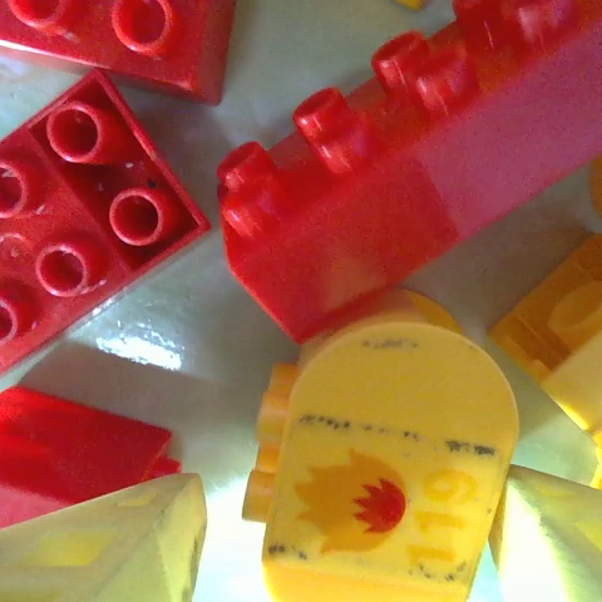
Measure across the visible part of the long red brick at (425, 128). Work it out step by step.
Actual size: about 3.1 cm
Opposite edges: (377, 53), (487, 224)
Size in the image = sqrt((487 - 377)^2 + (224 - 53)^2) = 203 px
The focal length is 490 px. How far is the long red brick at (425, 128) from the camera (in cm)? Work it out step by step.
Distance from the camera = focal length * actual size / size in the image = 490 * 3.1 / 203 = 7.5 cm
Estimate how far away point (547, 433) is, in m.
0.115
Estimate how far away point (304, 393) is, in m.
0.078
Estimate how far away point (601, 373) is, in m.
0.078
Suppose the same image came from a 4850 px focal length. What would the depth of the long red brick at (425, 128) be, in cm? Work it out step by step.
Distance from the camera = focal length * actual size / size in the image = 4850 * 3.1 / 203 = 74.1 cm
